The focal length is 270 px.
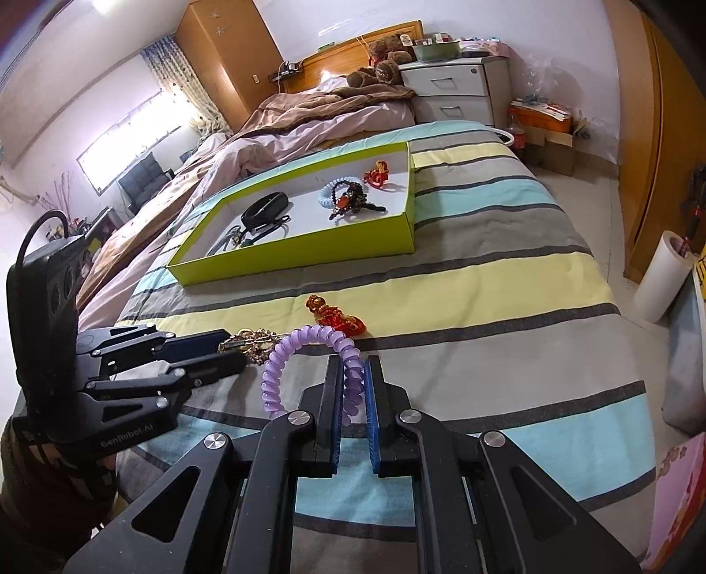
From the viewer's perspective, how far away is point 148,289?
0.330m

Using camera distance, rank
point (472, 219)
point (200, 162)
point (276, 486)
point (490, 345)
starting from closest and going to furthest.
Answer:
point (276, 486)
point (490, 345)
point (472, 219)
point (200, 162)

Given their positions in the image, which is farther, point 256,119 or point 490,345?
point 256,119

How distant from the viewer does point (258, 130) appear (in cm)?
83.4

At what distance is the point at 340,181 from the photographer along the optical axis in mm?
290

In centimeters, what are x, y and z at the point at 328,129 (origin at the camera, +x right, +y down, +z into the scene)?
(-8.3, -61.6, 86.7)

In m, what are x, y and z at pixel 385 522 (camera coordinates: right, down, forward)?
(0.015, 0.099, 0.088)

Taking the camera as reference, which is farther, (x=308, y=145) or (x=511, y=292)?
(x=308, y=145)

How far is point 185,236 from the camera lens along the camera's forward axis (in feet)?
1.358

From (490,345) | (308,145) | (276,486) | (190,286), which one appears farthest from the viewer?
(308,145)

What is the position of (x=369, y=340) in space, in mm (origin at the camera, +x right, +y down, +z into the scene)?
(11, 26, 158)

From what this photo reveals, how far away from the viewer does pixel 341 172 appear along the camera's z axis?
29.9 centimetres

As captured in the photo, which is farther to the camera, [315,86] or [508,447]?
[315,86]

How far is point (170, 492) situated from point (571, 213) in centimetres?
123.7

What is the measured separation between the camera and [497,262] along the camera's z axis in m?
0.158

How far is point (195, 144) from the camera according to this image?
87.12 inches

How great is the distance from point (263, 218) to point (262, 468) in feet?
0.910

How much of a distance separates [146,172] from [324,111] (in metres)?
2.118

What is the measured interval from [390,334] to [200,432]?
147mm

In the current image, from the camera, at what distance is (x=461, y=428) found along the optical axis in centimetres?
10.7

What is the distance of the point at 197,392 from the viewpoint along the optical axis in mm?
176

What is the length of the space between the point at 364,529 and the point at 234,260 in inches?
8.93

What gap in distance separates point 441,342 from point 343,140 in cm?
99.9
